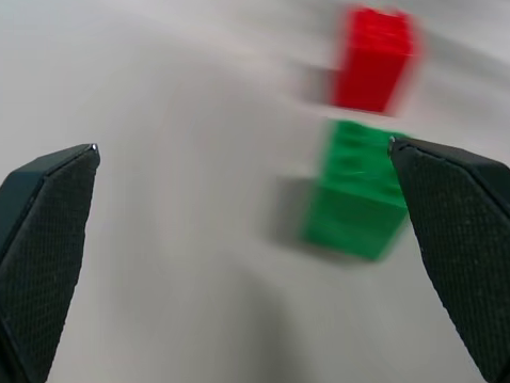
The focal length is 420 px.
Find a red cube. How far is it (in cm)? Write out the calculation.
Pixel: (380, 48)
Edges: (367, 110), (387, 13)
Span in pixels = √((387 - 367)² + (110 - 13)²) = 99 px
True span ≈ 4.6 cm
Distance = focal length · true span / span in pixels = 420 · 4.6 / 99 = 19.5 cm
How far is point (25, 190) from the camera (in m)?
0.07
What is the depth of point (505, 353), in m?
0.06
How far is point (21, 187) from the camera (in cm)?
7.2
